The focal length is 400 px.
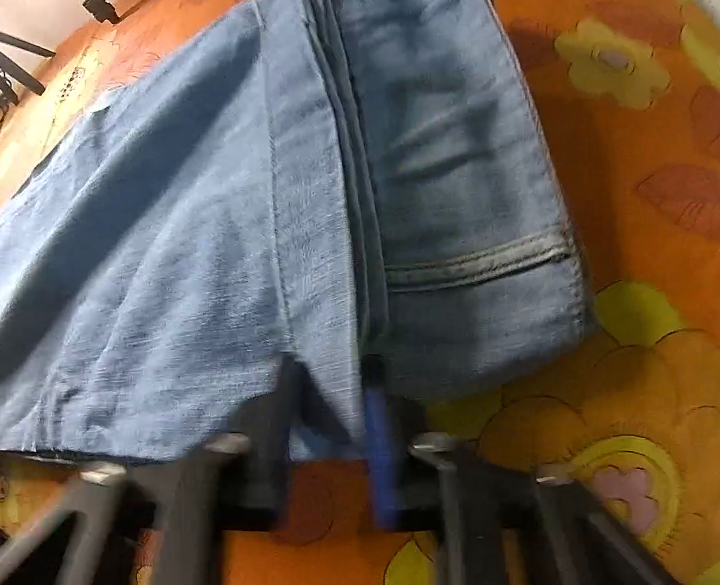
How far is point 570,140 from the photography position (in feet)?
0.518

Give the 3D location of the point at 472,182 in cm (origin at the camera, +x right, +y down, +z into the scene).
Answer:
(4.0, -3.8, 13.4)

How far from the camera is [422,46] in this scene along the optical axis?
0.494ft

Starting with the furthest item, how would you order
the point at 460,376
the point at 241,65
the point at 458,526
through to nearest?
1. the point at 241,65
2. the point at 460,376
3. the point at 458,526

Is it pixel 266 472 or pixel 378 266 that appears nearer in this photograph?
pixel 266 472

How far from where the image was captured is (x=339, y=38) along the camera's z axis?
0.157m

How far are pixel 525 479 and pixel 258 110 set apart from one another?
0.540ft

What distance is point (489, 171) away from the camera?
0.437 ft

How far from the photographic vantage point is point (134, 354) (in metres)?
0.161

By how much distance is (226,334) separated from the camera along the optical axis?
0.467 feet

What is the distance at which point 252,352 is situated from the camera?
5.45 inches

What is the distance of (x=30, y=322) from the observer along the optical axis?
194 millimetres

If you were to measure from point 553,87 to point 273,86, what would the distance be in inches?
5.38

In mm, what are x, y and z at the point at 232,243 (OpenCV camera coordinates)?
(-48, -19, 148)

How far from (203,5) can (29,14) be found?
400 mm

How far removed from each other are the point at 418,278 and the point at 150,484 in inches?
3.81

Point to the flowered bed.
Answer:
(681, 440)

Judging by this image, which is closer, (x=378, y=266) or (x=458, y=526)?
(x=458, y=526)
